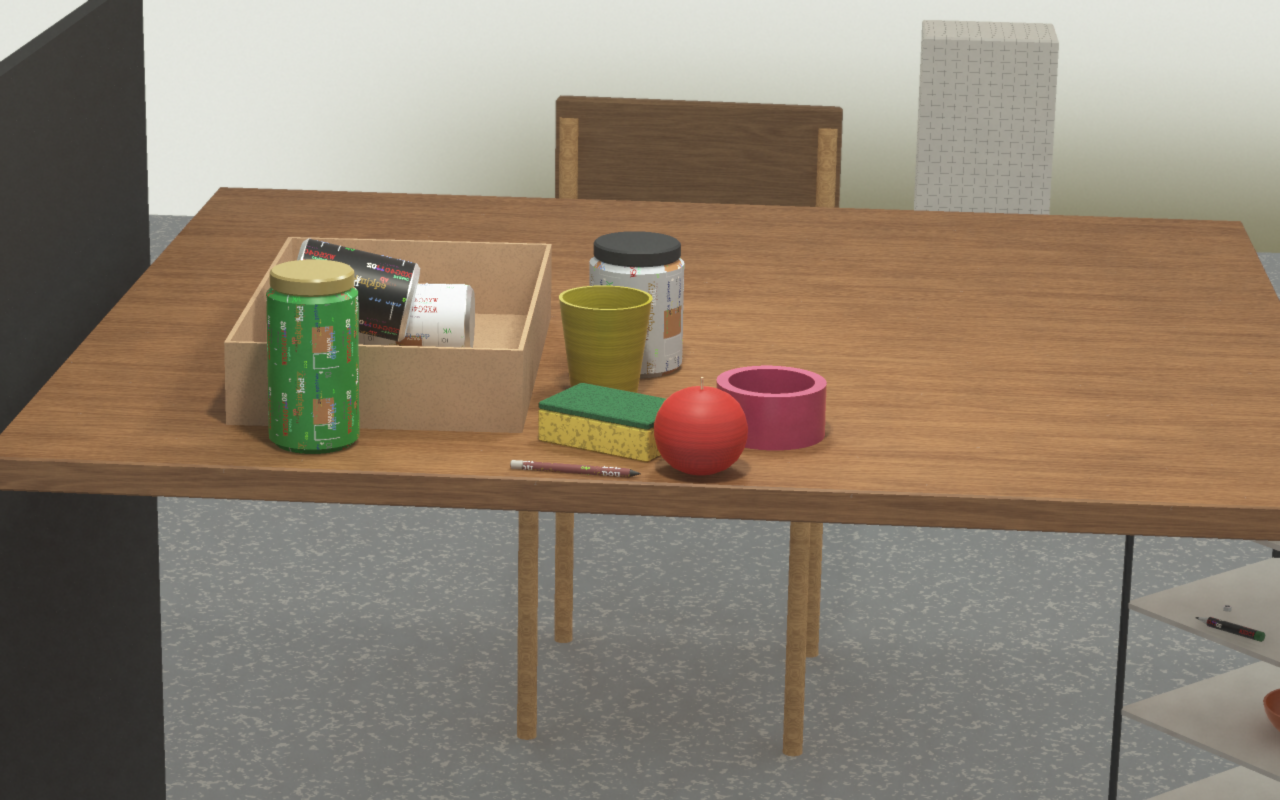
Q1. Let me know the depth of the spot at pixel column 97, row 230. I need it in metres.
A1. 3.37 m

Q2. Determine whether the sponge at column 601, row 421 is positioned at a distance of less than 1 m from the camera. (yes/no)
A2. No

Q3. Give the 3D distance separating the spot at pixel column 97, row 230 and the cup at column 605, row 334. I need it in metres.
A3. 0.83 m

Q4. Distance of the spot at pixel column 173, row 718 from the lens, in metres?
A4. 4.48 m

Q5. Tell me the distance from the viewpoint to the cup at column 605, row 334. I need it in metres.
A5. 2.77 m

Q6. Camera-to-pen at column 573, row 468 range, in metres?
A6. 2.60 m

